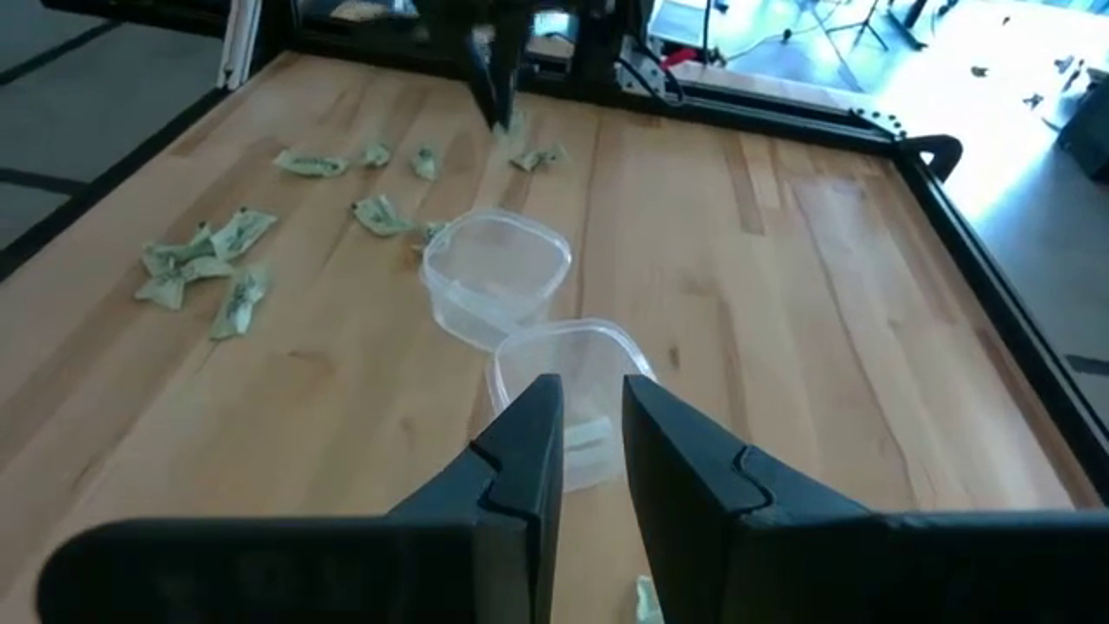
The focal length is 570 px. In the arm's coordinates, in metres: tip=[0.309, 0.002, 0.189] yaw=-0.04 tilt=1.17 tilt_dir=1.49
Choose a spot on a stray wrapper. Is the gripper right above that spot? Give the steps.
Stray wrapper: pixel (248, 286)
Spot straight below the gripper: below the picture
Offset right in the picture ~ -0.197 m
Offset up in the picture ~ 0.215 m
Picture right, in the arm's axes = (cos(yaw), sin(yaw)) = (cos(-0.04), sin(-0.04)) = (0.999, -0.040)
Picture up, in the arm's axes = (-sin(yaw), cos(yaw)) = (0.040, 0.999)
Move = offset right * picture right + offset up * picture up = -0.197 * (0.999, -0.040) + 0.215 * (0.040, 0.999) = (-0.188, 0.223) m
Target = tip + move = (0.309, 0.002) + (-0.188, 0.223) = (0.121, 0.225) m
Length of the move = sqrt((-0.188)**2 + 0.223**2) = 0.292 m
Lined up (within 0.02 m)? 0.292 >= 0.02, so no
